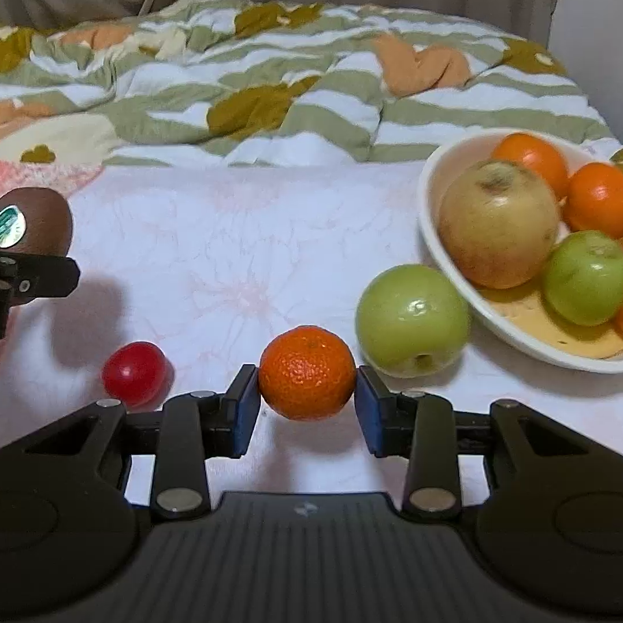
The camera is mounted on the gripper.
If your gaze crosses the photo side to side and lands on the red cherry tomato @ (136,370) earlier than the small orange @ (306,367), which edge is it heading toward, right or left?
Right
Is it false that the red cherry tomato @ (136,370) sits right of the photo's centre?
Yes
Sweeping your eyes across the image from right to left, which do you reach first, the small orange @ (306,367) or the green apple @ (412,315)?
The green apple
Is it true that the part of the white bowl @ (460,153) is anywhere but the right half of the image?
No
Would a gripper starting at the right edge of the image have less or more risk of hitting the green apple than one at the left edge?
More
Imagine walking toward the camera from a point far beyond both objects along its line of sight. Which would you reach first, the small orange @ (306,367) or the red cherry tomato @ (136,370)?
The red cherry tomato
